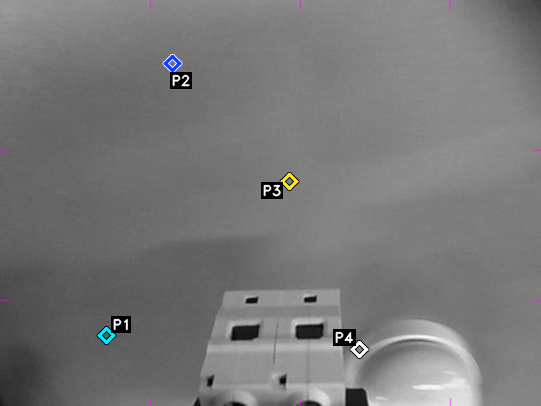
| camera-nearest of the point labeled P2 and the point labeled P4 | point labeled P2 |
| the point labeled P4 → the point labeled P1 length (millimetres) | 126 |
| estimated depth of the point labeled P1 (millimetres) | 261 |
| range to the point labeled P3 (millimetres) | 224 |
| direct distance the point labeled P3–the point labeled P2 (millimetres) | 67 |
